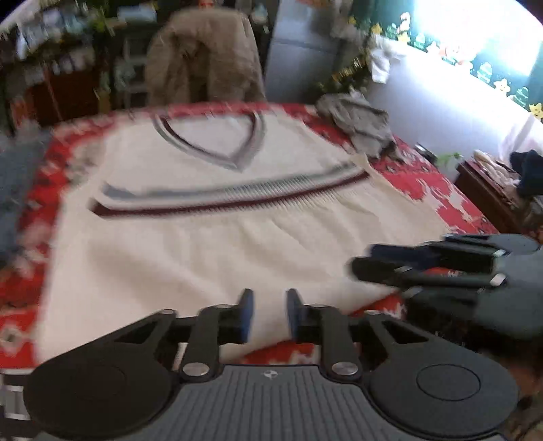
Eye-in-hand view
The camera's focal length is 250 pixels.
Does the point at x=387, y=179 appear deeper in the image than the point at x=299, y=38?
no

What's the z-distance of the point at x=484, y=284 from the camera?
10 cm

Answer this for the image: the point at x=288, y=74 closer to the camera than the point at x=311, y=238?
no

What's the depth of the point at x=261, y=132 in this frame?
40 cm

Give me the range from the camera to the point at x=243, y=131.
40 cm

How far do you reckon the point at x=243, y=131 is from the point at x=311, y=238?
25 cm

